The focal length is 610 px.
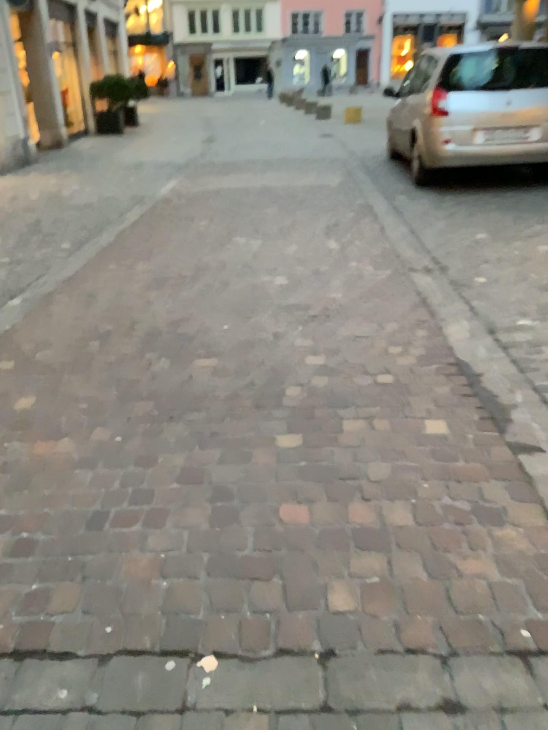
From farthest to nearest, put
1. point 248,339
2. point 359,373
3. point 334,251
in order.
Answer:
point 334,251 → point 248,339 → point 359,373

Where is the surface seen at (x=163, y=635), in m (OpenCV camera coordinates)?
(-0.28, 0.72, 1.56)

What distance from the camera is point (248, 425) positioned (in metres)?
2.51

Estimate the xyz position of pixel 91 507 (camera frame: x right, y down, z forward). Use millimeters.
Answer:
(-614, 510, 2051)

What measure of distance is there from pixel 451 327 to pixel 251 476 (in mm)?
1767

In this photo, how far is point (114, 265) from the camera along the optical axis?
4.81 metres

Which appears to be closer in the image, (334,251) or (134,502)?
(134,502)

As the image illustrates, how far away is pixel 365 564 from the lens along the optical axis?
5.74ft

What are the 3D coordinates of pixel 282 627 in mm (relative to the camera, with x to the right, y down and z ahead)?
(25, 699, 1567)

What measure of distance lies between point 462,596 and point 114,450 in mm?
1383

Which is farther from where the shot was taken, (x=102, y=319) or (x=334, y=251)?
(x=334, y=251)

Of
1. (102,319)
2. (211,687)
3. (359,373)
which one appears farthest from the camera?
(102,319)

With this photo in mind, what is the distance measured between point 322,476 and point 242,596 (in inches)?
24.0

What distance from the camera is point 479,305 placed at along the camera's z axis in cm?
375

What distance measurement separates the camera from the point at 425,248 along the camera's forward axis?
4.84 m

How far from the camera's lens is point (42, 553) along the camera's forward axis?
1.86 meters

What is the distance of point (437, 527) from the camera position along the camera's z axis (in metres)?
1.89

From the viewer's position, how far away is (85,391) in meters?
2.89

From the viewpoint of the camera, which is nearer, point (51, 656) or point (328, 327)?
point (51, 656)

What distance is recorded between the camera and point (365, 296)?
3.97 metres

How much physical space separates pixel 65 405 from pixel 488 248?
3.49 metres

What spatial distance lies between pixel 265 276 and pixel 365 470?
2396mm

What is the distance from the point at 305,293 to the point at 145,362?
4.37 ft
